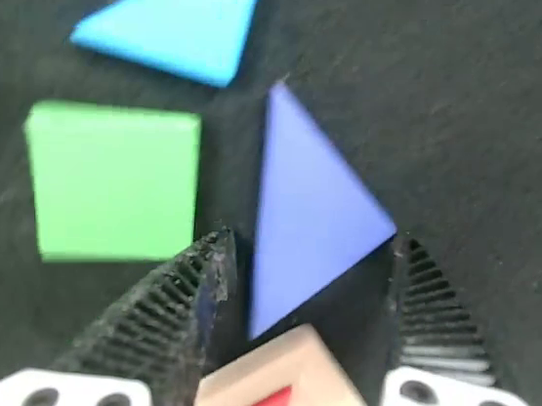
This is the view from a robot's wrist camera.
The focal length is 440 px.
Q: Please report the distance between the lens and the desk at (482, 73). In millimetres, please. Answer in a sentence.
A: The z-distance from the camera to the desk at (482, 73) is 116 millimetres.
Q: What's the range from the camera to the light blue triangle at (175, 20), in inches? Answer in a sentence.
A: The camera sees the light blue triangle at (175, 20) at a depth of 3.8 inches.
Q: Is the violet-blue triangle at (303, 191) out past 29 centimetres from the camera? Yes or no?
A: no
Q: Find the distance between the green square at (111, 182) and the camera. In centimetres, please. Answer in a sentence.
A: The green square at (111, 182) lies at roughly 10.6 centimetres from the camera.
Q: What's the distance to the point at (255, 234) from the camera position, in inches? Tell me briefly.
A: The depth of the point at (255, 234) is 4.8 inches.
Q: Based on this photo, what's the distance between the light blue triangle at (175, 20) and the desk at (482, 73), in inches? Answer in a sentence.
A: As the crow flies, the light blue triangle at (175, 20) to the desk at (482, 73) is 3.1 inches.
